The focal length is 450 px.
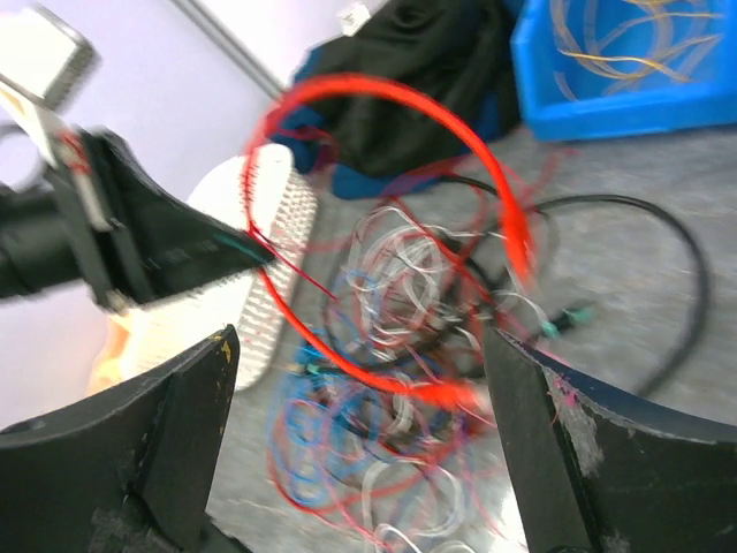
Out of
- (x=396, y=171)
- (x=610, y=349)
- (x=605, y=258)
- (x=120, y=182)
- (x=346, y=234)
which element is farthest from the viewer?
(x=346, y=234)

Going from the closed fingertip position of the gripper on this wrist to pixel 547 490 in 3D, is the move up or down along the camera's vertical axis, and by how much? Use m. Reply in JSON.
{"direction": "down", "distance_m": 0.026}

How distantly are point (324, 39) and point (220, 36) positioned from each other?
218mm

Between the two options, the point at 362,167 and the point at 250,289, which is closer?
the point at 362,167

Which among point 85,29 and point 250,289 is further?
point 85,29

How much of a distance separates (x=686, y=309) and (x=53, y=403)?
862 millimetres

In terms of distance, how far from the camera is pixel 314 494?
431 mm

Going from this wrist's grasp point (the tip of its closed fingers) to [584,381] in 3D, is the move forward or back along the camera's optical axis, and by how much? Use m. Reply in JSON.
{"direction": "back", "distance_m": 0.052}

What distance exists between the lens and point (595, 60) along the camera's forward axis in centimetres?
43.7

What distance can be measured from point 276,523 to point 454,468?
202mm

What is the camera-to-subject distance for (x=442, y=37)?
0.406 m

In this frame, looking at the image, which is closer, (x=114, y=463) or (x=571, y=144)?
(x=114, y=463)

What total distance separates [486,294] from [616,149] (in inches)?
6.94

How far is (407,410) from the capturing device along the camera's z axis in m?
0.397

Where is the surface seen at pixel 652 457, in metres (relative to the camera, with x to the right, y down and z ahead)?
(0.040, 0.025, 0.062)

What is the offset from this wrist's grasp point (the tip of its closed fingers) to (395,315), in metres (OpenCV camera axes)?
(0.032, 0.018, 0.316)

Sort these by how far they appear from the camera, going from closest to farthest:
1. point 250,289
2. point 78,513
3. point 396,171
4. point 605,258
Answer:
point 78,513
point 605,258
point 396,171
point 250,289

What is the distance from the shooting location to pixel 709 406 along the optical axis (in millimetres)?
282

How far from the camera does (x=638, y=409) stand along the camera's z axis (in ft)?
0.268

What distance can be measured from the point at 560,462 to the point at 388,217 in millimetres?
471

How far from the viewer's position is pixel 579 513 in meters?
0.083

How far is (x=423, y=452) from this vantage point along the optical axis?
0.379m

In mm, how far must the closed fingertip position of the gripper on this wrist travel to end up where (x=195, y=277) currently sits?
163

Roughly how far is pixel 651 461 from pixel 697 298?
0.316 meters

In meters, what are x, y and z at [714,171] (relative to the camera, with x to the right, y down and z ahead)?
(0.269, -0.082, 0.344)

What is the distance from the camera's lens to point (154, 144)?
805mm

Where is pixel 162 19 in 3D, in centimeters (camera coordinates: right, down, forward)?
(-36.4, -46.3, 79.7)
